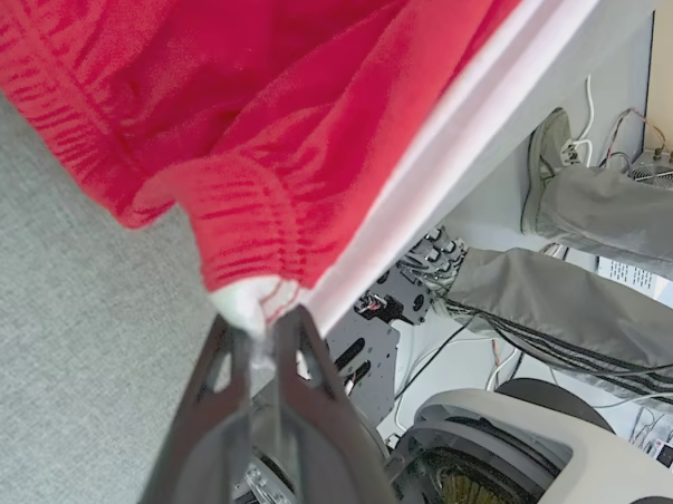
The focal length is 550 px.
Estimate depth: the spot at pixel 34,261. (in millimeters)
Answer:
149 millimeters
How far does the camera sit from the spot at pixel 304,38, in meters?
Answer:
0.152 meters
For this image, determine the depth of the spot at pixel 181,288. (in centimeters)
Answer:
19.3 centimeters
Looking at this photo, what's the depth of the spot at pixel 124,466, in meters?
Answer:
0.212 meters
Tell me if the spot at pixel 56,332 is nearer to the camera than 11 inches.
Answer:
yes
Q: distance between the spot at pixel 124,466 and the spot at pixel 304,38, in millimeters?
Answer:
176 millimeters
